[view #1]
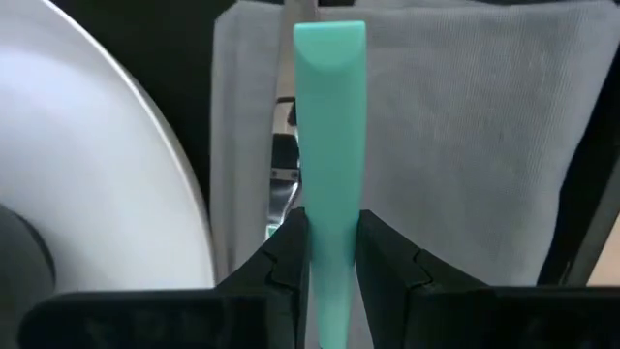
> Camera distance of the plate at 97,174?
6.2 inches
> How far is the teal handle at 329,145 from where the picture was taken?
3.4 inches
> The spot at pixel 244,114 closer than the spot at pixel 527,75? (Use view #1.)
no
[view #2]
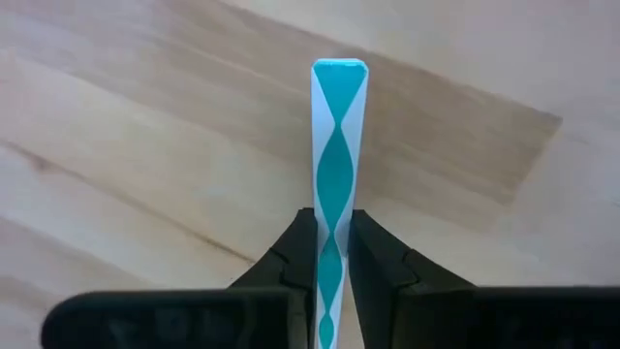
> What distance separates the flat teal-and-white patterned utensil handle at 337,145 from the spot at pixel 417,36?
1.6 inches
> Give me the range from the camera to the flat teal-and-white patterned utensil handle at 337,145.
3.3 inches
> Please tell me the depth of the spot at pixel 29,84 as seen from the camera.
4.9 inches
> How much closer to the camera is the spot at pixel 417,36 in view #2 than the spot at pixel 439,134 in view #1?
1.3 inches
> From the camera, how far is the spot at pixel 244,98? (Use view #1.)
5.4 inches
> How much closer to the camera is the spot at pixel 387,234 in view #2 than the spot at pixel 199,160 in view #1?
2.5 inches
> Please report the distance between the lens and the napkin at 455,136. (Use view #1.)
4.8 inches
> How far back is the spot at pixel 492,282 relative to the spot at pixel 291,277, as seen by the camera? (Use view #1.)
2.6 inches
